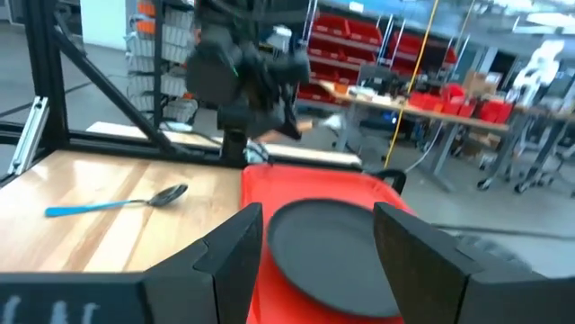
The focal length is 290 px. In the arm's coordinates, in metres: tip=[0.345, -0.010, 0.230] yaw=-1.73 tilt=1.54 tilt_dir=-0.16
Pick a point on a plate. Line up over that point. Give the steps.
Plate: at (328, 247)
Spot straight below the gripper: below the image
Offset right in the image ≈ 0.091 m
Offset up in the image ≈ 0.274 m
Image right, in the arm's axes = (cos(yaw), sin(yaw)) = (cos(-1.73), sin(-1.73)) = (-0.159, -0.987)
Image up, in the arm's axes = (-sin(yaw), cos(yaw)) = (0.987, -0.159)
Move = offset right × image right + offset up × image up = 0.091 × (-0.159, -0.987) + 0.274 × (0.987, -0.159) = (0.256, -0.133) m
New position = tip + move = (0.345, -0.010) + (0.256, -0.133) = (0.601, -0.143) m
Length of the move = √(0.256² + (-0.133)²) = 0.288 m
Lined up to begin with (within 0.02 m)? 0.288 ≥ 0.02, so no
